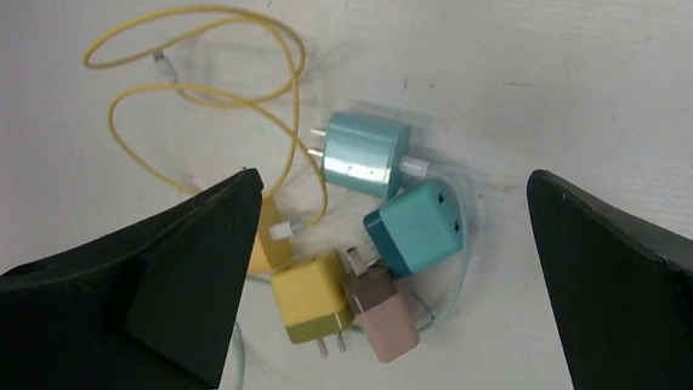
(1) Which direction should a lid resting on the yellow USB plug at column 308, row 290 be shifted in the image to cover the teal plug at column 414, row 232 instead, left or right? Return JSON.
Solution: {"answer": "right"}
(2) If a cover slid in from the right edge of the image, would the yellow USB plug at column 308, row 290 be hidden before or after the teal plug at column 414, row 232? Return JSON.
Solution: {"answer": "after"}
